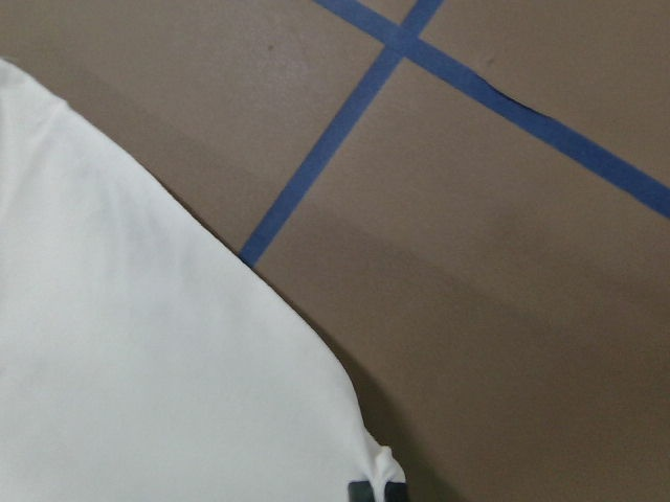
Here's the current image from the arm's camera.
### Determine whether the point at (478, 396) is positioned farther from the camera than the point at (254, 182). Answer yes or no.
No.

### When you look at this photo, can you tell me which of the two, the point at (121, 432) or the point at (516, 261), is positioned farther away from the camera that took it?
point at (121, 432)

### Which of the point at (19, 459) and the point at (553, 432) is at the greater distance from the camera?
point at (19, 459)

